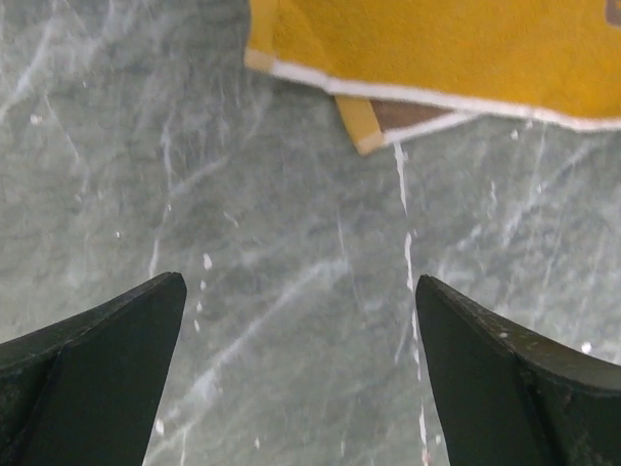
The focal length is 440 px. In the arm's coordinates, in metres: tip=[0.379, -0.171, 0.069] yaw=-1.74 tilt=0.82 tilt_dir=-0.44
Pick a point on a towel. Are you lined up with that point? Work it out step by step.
Towel: at (590, 57)
Going straight down, the gripper lands at: (268, 255)
Error right in the image ≈ 0.171 m
Error up in the image ≈ 0.102 m
Image right, in the arm's axes = (cos(yaw), sin(yaw)) = (cos(-1.74), sin(-1.74)) = (-0.168, -0.986)
Image up, in the arm's axes = (-sin(yaw), cos(yaw)) = (0.986, -0.168)
Move = error right × image right + error up × image up = 0.171 × (-0.168, -0.986) + 0.102 × (0.986, -0.168) = (0.072, -0.186) m
Goal = tip + move = (0.379, -0.171) + (0.072, -0.186) = (0.451, -0.357) m
Length of the move = √(0.072² + (-0.186)²) = 0.199 m
Lined up (within 0.02 m)? 0.199 ≥ 0.02, so no
